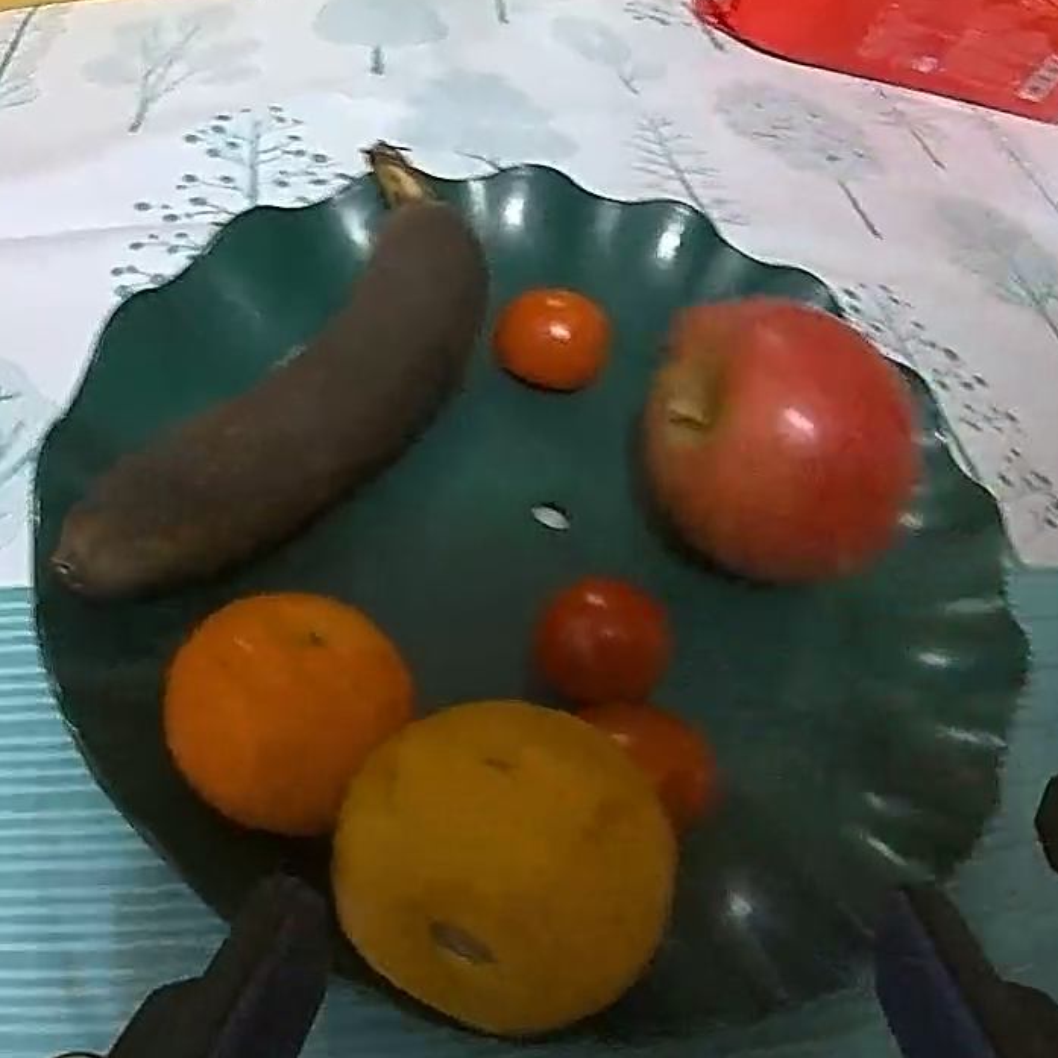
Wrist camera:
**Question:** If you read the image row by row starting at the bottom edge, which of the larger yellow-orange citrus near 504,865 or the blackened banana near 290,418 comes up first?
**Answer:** the larger yellow-orange citrus

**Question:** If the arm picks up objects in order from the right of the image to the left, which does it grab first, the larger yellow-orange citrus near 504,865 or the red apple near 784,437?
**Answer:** the red apple

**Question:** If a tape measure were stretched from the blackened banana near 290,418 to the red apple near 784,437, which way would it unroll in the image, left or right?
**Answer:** right

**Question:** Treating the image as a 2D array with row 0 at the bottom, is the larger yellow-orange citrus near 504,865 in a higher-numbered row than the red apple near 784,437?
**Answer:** no

